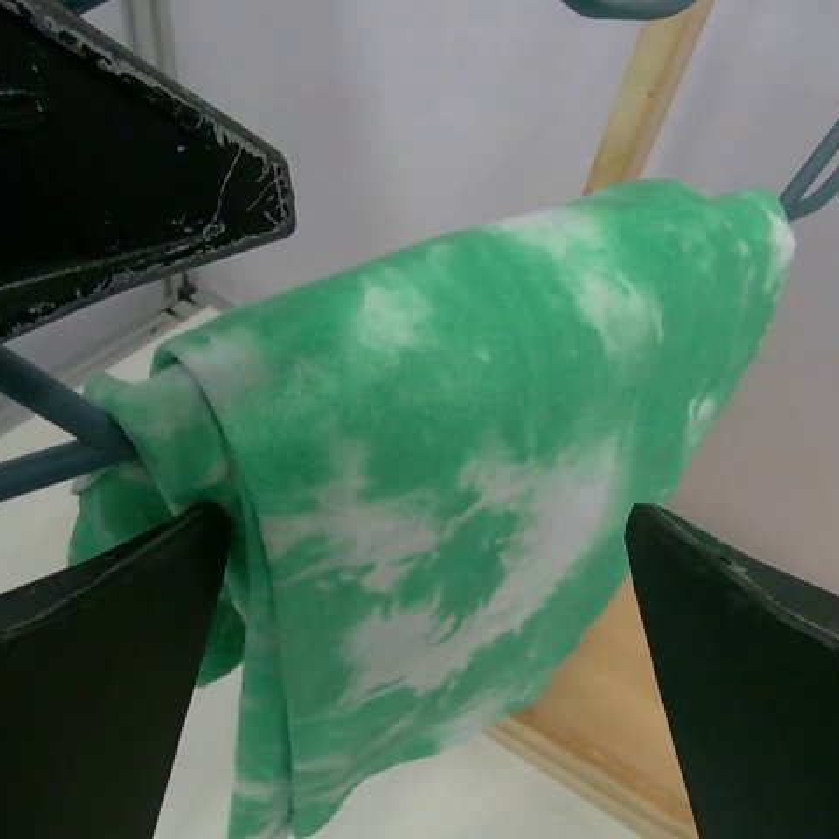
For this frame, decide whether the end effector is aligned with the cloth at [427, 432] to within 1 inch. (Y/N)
Y

